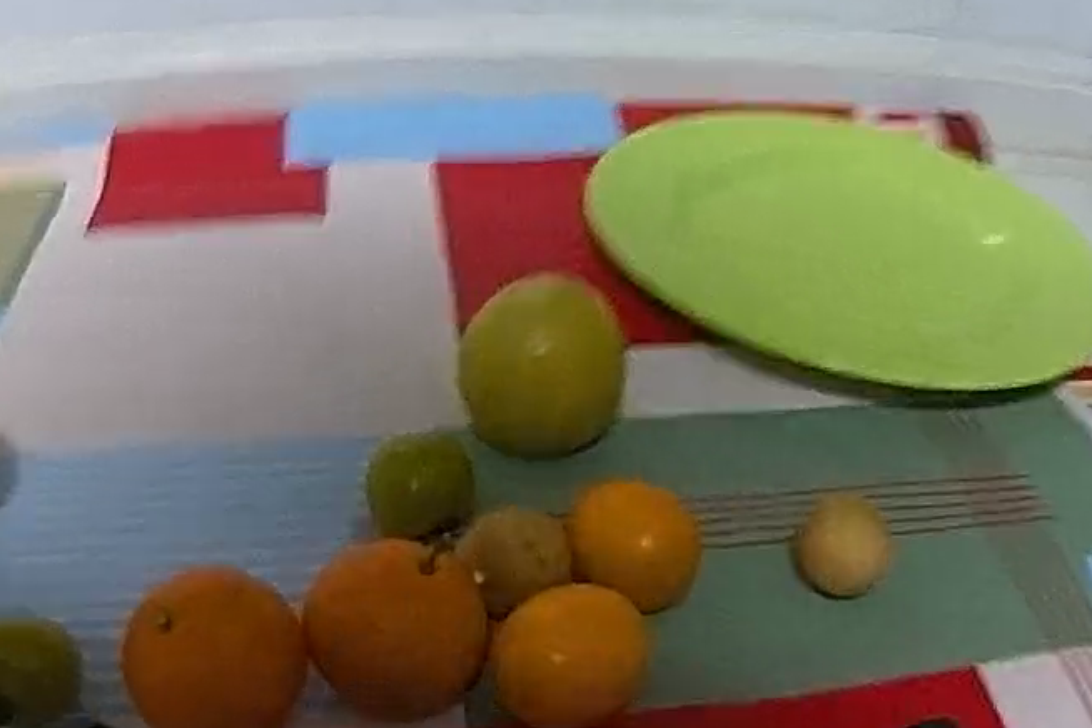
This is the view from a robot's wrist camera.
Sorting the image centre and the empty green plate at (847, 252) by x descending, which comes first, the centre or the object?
The object.
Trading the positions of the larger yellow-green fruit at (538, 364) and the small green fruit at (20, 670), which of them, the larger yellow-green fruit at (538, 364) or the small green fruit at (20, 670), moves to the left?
The larger yellow-green fruit.
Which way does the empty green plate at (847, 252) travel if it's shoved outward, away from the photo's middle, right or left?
Right.
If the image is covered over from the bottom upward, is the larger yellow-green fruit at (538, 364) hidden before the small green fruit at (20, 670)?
No.
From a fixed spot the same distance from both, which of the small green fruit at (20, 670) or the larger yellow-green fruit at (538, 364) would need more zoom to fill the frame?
The small green fruit.
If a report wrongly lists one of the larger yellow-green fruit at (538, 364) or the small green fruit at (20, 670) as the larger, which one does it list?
The small green fruit.
